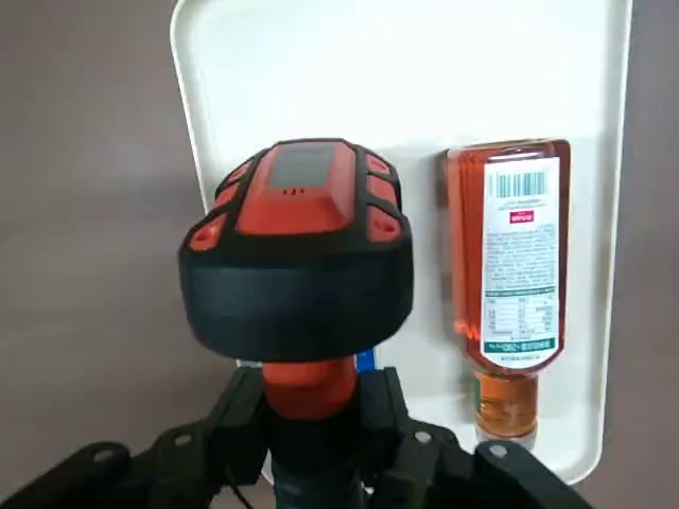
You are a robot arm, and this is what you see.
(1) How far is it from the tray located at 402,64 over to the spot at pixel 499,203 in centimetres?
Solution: 10.9
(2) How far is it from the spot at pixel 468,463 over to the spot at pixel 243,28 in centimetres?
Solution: 26.4
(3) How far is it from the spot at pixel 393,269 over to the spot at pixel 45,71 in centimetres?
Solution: 30.6
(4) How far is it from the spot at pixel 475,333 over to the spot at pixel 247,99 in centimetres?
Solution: 20.3
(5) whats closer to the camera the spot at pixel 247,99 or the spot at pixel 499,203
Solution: spot at pixel 499,203
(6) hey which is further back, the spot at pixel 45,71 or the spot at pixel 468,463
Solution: spot at pixel 45,71
